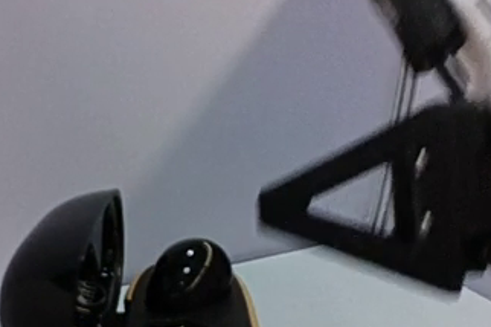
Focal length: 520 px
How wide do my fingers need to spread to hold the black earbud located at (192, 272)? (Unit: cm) About 1.3 cm
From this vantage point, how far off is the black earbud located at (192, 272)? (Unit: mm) About 84 mm
